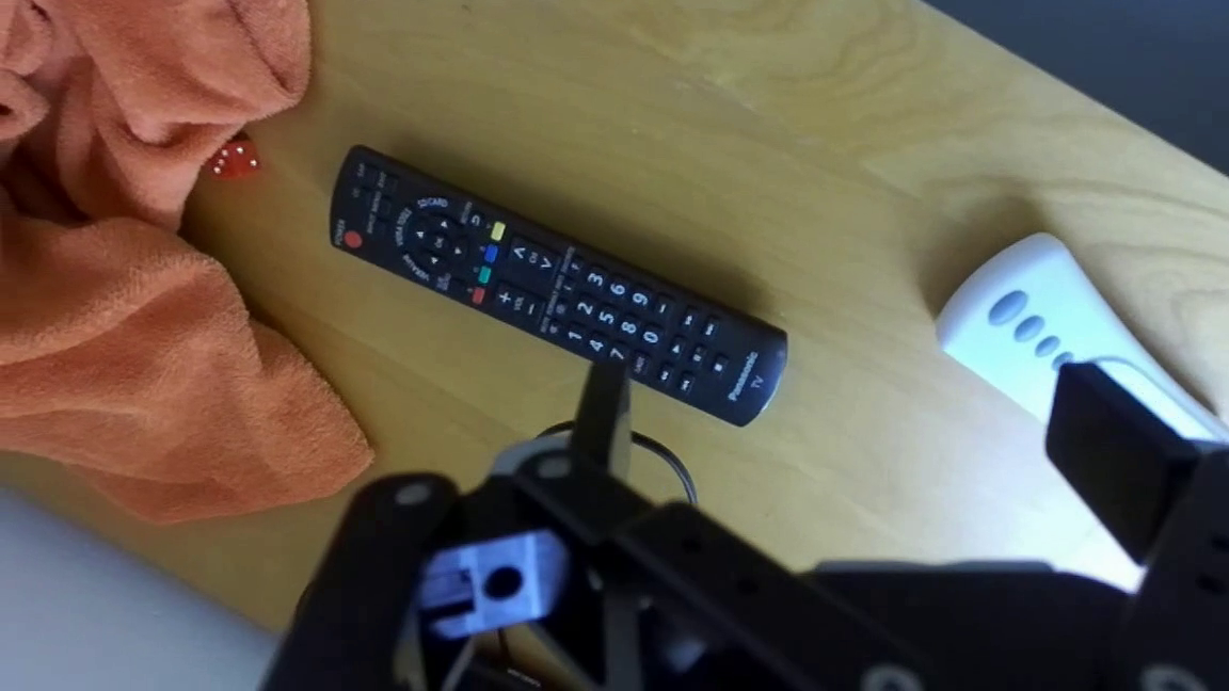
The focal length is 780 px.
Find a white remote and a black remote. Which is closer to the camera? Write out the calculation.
White remote: pixel (1026, 321), depth ≈ 30.4 cm
Black remote: pixel (699, 351), depth ≈ 33.8 cm
Depths: 30.4 < 33.8
Closer to the camera: white remote
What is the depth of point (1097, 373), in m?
0.148
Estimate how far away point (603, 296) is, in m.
0.340
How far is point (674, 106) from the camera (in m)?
0.332
